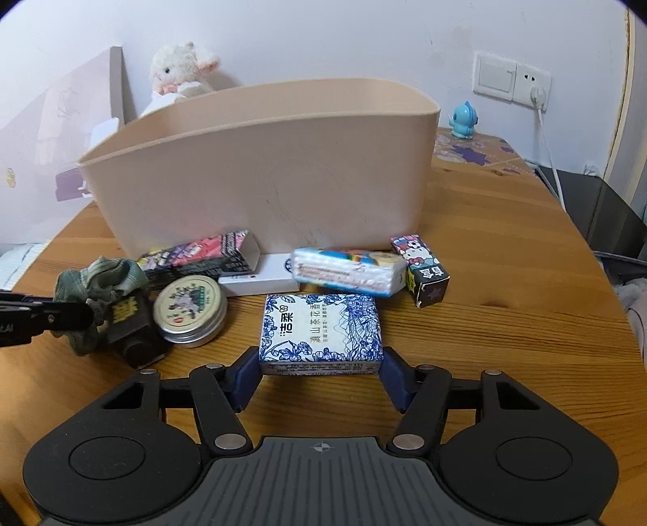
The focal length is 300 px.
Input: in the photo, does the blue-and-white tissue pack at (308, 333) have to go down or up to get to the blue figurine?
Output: Up
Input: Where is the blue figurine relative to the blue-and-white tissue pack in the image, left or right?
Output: Right
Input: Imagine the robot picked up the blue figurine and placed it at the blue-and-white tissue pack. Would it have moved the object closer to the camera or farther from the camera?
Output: Closer
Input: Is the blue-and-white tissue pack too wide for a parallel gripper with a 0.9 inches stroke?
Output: Yes
